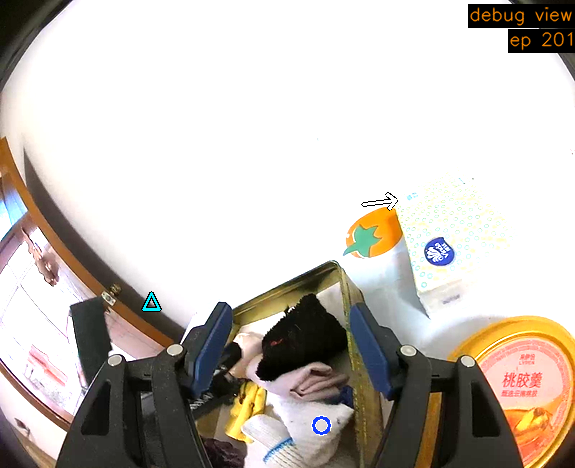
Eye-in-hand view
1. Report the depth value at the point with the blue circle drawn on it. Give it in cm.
About 12.2 centimetres
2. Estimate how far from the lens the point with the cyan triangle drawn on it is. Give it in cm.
About 66.1 centimetres
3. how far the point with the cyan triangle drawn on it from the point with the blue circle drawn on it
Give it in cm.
About 74.5 centimetres
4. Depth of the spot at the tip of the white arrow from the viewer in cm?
About 24.5 centimetres
